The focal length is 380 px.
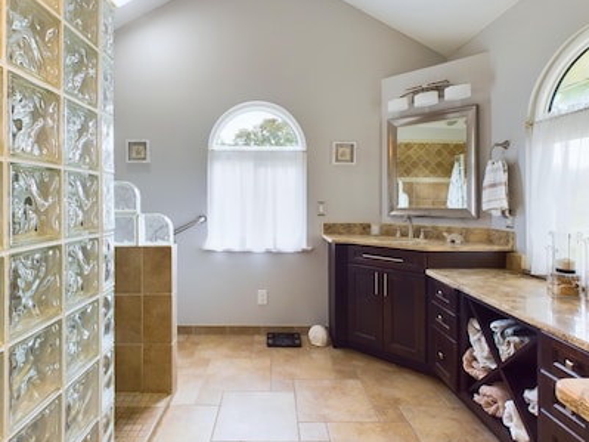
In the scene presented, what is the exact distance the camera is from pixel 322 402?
7.68 feet

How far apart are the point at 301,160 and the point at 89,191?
228cm

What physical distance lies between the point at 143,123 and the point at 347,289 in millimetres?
2323

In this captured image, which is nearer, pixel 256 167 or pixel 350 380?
pixel 350 380

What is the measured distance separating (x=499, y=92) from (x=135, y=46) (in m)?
3.05

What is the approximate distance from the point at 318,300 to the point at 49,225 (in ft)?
8.83

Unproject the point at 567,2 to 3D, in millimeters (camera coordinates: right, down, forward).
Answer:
(1552, -1252, 2272)

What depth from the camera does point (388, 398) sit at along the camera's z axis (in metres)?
2.42

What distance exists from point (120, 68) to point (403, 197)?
9.16ft

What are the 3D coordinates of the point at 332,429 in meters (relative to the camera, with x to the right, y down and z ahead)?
(0.20, 1.11, 2.07)

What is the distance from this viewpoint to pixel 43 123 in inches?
43.5

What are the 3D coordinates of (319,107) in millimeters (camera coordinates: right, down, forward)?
(217, -1043, 3499)

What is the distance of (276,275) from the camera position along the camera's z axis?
3.52m

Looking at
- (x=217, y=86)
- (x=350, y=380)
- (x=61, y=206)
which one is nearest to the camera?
(x=61, y=206)

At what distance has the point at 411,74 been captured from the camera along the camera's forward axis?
131 inches

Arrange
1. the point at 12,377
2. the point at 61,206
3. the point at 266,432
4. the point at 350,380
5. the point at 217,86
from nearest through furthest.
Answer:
the point at 12,377, the point at 61,206, the point at 266,432, the point at 350,380, the point at 217,86

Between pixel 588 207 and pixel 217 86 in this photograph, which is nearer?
pixel 588 207

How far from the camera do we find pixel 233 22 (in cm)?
343

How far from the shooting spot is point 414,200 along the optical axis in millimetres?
3359

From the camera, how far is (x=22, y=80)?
98 cm

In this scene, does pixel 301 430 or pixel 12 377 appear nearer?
pixel 12 377

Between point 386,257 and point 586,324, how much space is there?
141 centimetres

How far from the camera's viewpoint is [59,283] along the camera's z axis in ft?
3.86
